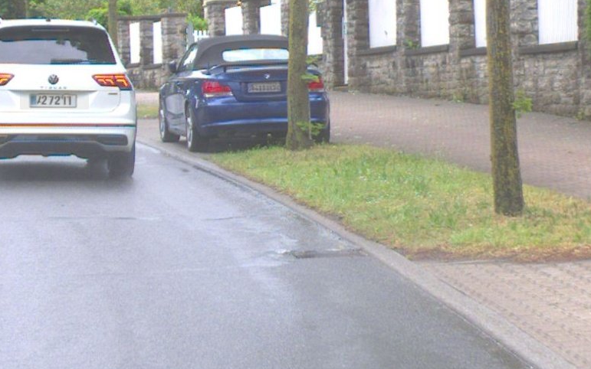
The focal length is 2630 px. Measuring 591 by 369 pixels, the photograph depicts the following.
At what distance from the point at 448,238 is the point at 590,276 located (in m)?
2.57

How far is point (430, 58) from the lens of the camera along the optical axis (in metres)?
43.5

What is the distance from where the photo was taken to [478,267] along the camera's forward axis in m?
16.5

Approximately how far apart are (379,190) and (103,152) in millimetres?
4684

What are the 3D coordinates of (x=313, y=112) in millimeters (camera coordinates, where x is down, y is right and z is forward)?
(-791, 193, 29129)

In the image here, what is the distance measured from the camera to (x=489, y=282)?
15467mm

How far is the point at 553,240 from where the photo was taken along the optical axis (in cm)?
1709

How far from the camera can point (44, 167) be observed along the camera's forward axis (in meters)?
27.0

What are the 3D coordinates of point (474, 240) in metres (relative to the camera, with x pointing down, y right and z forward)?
(0.37, 1.21, 17.79)

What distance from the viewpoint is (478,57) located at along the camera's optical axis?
40.4 meters

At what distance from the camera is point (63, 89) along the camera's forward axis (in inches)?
1020

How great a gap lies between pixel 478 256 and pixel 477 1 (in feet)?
77.4

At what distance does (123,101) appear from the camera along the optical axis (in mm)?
26033

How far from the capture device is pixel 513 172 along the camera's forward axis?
76.4 feet

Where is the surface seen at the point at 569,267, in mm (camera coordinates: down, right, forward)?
(504, 1674, 16126)

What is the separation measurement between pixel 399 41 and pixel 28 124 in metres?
20.2

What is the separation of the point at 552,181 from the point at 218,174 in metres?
5.04
